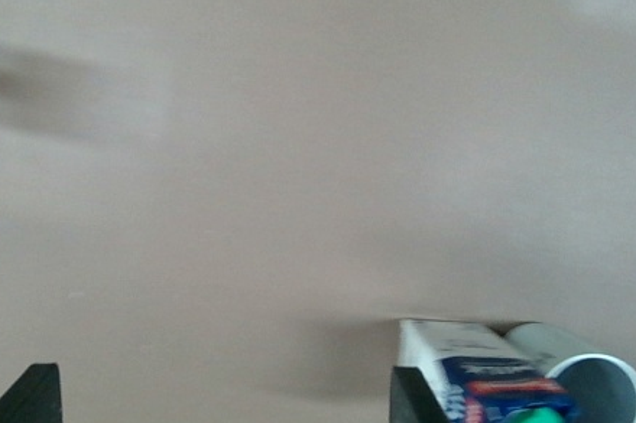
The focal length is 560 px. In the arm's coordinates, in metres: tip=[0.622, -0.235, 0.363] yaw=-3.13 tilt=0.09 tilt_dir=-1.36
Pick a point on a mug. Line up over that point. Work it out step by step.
Mug: pixel (594, 402)
Going straight down, the gripper lands at: (257, 253)
Gap right in the image ≈ 0.271 m
Gap up in the image ≈ -0.114 m
Image right, in the arm's axes = (cos(yaw), sin(yaw)) = (cos(-3.13), sin(-3.13)) = (-1.000, -0.012)
Image up, in the arm's axes = (-sin(yaw), cos(yaw)) = (0.012, -1.000)
Move = gap right × image right + gap up × image up = 0.271 × (-1.000, -0.012) + (-0.114) × (0.012, -1.000) = (-0.272, 0.111) m
Goal = tip + move = (0.622, -0.235) + (-0.272, 0.111) = (0.350, -0.124) m
Length of the move = √((-0.272)² + 0.111²) = 0.294 m
Lined up before moving (within 0.02 m)? 0.294 ≥ 0.02, so no
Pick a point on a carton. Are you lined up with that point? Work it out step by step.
Carton: pixel (505, 402)
Going straight down, the gripper lands at: (257, 253)
Gap right in the image ≈ 0.159 m
Gap up in the image ≈ -0.076 m
Image right, in the arm's axes = (cos(yaw), sin(yaw)) = (cos(-3.13), sin(-3.13)) = (-1.000, -0.012)
Image up, in the arm's axes = (-sin(yaw), cos(yaw)) = (0.012, -1.000)
Move = gap right × image right + gap up × image up = 0.159 × (-1.000, -0.012) + (-0.076) × (0.012, -1.000) = (-0.160, 0.074) m
Goal = tip + move = (0.622, -0.235) + (-0.160, 0.074) = (0.462, -0.161) m
Length of the move = √((-0.160)² + 0.074²) = 0.176 m
Lined up (within 0.02 m)? 0.176 ≥ 0.02, so no
